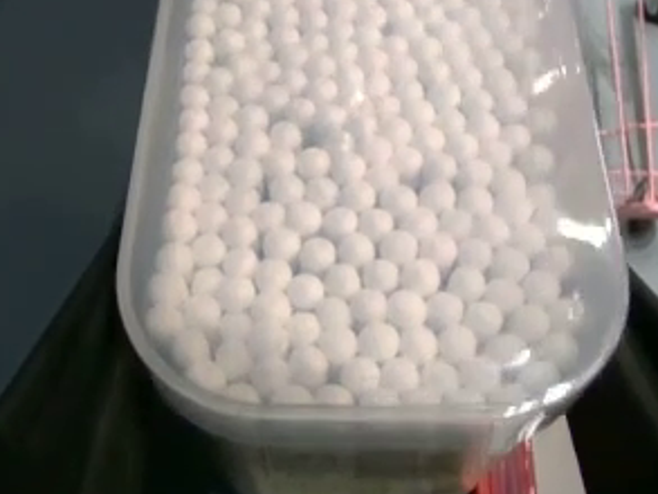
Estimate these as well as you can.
**Question:** Between the spot at (32, 257) and the spot at (84, 25), how far is it? Measure in m.
**Answer:** 0.085 metres

**Question:** Between the spot at (52, 66) and the spot at (605, 59), how far is it? Measure in m.
**Answer:** 1.400 metres

**Question:** Between the spot at (72, 117) and the spot at (618, 147), how far is it? Measure in m.
**Answer:** 1.249 metres

